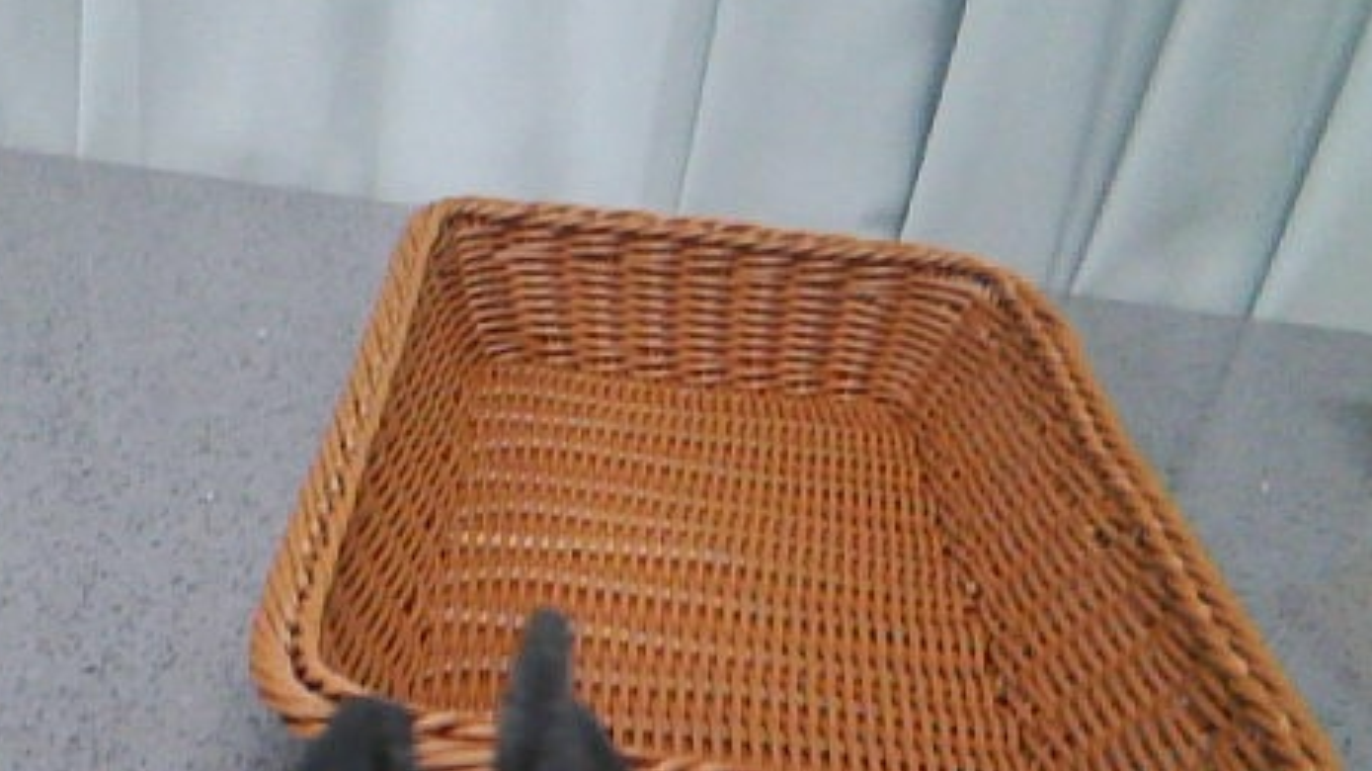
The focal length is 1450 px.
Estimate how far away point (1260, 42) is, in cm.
70.1
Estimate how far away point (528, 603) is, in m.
0.444
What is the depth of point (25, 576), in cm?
44.5
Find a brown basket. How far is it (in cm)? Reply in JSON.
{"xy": [914, 642], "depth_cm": 44.6}
